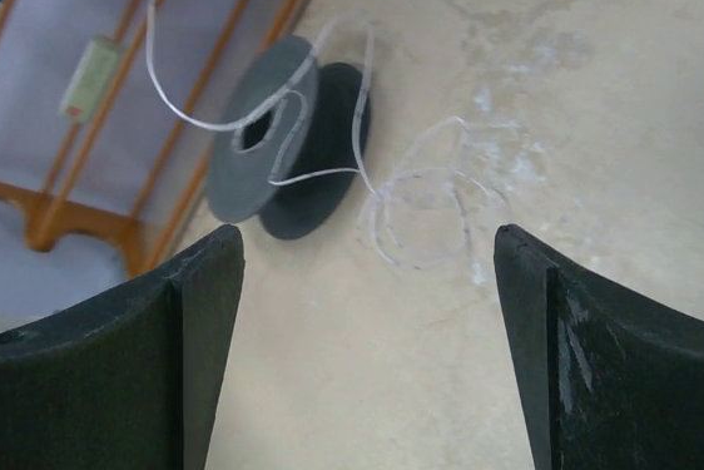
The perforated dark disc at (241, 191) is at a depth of 522 mm.
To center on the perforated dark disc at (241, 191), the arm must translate left.
